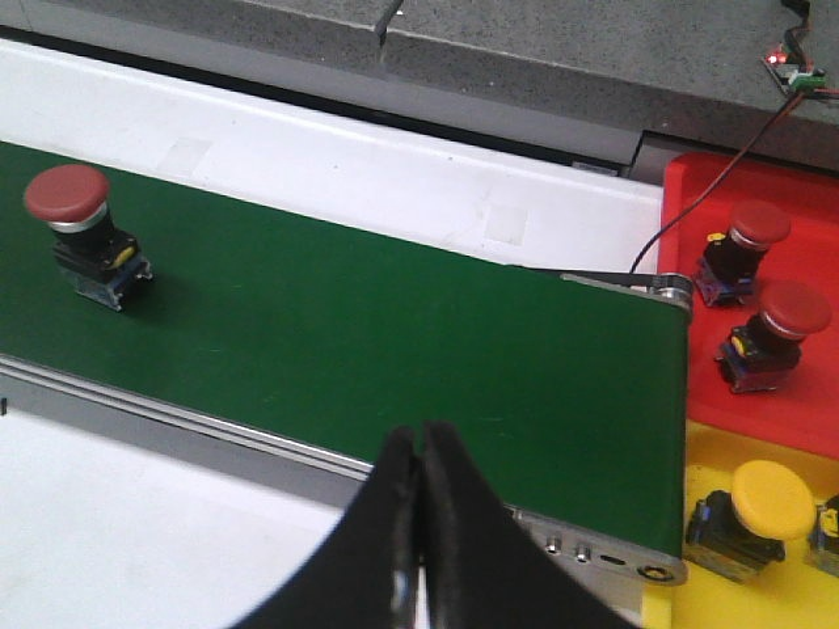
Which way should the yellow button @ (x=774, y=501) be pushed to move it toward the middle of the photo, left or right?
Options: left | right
left
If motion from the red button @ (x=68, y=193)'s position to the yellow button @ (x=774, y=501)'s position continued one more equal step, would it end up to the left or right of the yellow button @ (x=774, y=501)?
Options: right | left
right
